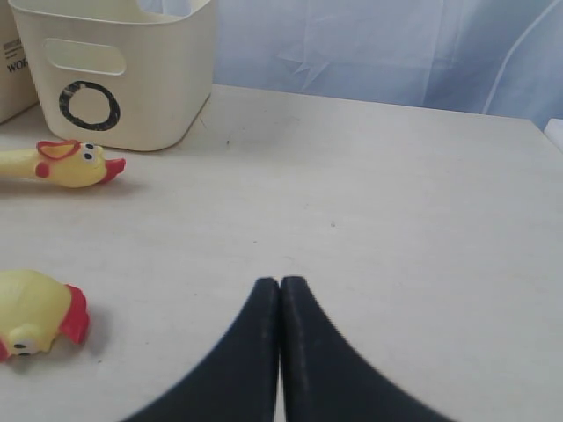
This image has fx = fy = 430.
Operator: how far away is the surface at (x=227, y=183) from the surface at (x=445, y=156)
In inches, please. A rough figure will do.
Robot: 11 in
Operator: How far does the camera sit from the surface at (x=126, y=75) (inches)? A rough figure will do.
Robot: 17 in
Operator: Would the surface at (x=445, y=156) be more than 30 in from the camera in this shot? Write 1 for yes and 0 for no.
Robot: 0
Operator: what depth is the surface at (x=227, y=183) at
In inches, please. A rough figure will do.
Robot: 18 in
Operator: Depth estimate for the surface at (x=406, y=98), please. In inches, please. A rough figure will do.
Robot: 31 in
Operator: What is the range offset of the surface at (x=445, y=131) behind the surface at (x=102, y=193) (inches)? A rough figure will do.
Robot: 7 in
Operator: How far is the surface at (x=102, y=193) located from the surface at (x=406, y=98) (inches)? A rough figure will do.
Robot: 22 in
